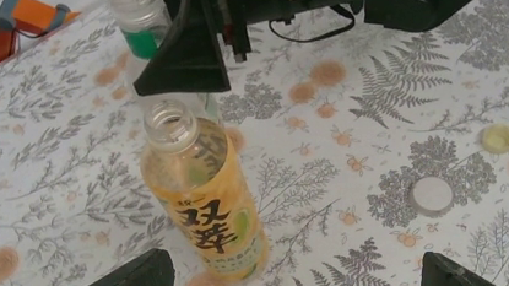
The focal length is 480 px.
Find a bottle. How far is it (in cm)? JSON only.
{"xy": [190, 167], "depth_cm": 29.4}
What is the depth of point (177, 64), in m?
0.378
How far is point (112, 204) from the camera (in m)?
0.506
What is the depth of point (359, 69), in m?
0.562
